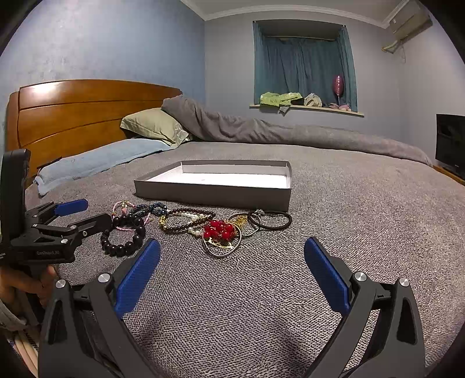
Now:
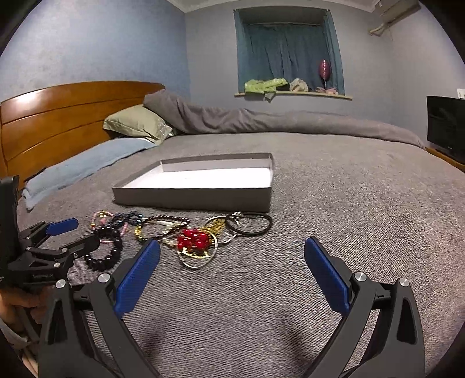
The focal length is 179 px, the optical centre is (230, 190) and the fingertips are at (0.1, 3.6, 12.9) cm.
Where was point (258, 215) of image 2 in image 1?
[278, 213]
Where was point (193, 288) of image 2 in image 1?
[218, 274]
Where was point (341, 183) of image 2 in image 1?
[352, 191]
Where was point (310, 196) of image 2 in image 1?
[324, 201]
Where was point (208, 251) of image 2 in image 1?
[232, 242]
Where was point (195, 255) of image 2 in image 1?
[219, 245]
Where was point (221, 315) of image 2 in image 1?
[244, 299]
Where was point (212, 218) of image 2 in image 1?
[235, 214]
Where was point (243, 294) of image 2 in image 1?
[265, 280]
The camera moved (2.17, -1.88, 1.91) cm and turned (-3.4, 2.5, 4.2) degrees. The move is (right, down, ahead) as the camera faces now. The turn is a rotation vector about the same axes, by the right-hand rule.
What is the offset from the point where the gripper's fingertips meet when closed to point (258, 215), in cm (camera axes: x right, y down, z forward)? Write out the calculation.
Same point in image 1: (278, 213)
Lens distortion: small
Without the rotation = (278, 213) rotated by (3.4, -2.5, -4.2) degrees = (271, 199)
Parallax in y = 199 - 215 = -16 px
Pixels from centre = 199 - 190 = 9 px
Depth = (focal length · move down - pixels from centre · move ahead) / parallax = (179 · (-1.88) - 9 · 1.91) / (-16) = (-336.52 - 17.19) / (-16) = -353.71 / (-16) = 22.1 cm
Right of the camera = (x - centre x) · depth / focal length = (258 - 230) · 22.1 / 179 = 3.5 cm
Down from the camera = (y - centre y) · depth / focal length = (215 - 190) · 22.1 / 179 = 3.1 cm
Offset = (right, down, depth) - fingertips = (3.5, 3.1, 22.1) - (0.1, 3.6, 12.9) = (3.4, -0.5, 9.2) cm
Would closing now pinch that exact spot? no
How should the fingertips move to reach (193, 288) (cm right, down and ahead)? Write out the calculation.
Same point in image 1: (218, 274)
Lens distortion: too large to triangulate
Depth by eye ≈ 15.3 cm
Right of the camera ≈ -3.5 cm
Down from the camera ≈ 9.4 cm
Offset = (right, down, depth) - fingertips = (-3.5, 9.4, 15.3) - (0.1, 3.6, 12.9) = (-3.6, 5.8, 2.4) cm
Would closing now pinch that exact spot? no
